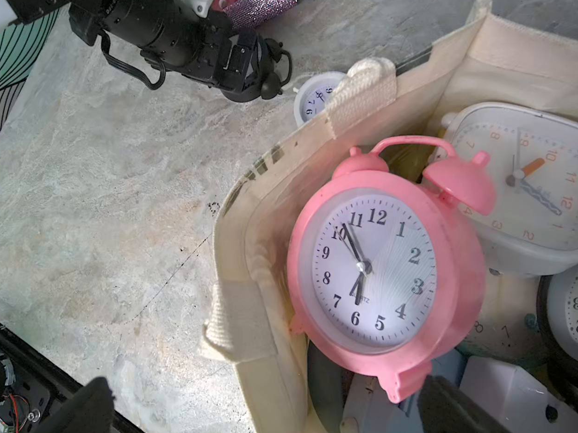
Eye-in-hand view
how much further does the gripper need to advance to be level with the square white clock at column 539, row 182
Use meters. 0.114m
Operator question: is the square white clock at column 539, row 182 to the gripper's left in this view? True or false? false
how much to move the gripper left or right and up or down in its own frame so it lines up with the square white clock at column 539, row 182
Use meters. right 0.166m, then up 0.021m
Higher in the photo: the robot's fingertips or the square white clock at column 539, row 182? the square white clock at column 539, row 182
